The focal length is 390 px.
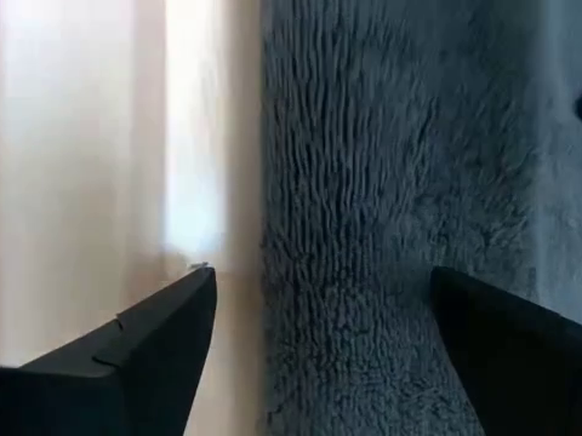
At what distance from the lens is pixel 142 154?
0.124 metres

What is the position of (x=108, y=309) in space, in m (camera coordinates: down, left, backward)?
(0.028, 0.056, -0.121)

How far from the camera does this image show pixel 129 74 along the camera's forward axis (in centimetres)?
12.4

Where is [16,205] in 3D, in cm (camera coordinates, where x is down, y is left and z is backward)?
(-0.4, 8.1, -11.5)

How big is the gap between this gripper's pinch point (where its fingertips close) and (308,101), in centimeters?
5.9

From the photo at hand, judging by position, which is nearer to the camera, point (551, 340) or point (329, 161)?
point (551, 340)

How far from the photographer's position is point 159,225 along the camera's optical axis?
0.123 metres

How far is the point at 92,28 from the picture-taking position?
0.123 metres

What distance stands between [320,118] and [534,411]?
0.093 meters

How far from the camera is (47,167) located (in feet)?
0.389

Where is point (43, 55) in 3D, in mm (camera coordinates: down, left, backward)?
(-49, 75, -118)

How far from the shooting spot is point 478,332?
0.084 meters

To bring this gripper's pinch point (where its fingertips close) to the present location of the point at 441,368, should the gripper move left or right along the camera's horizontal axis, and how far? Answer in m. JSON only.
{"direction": "right", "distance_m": 0.039}

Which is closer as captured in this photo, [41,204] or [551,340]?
[551,340]

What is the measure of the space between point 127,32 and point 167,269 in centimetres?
7.6

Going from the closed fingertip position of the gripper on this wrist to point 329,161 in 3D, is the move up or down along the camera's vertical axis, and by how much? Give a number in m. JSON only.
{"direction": "up", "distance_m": 0.037}

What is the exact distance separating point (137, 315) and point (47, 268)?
6.3 centimetres

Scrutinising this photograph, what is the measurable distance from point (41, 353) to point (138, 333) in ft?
0.239

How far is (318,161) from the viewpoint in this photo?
0.126 metres

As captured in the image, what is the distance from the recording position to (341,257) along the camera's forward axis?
12.7 cm

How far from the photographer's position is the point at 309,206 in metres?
0.126

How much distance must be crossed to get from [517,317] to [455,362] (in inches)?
0.98

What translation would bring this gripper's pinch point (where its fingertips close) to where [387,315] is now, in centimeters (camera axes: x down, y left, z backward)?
(1.3, -2.1, -1.9)
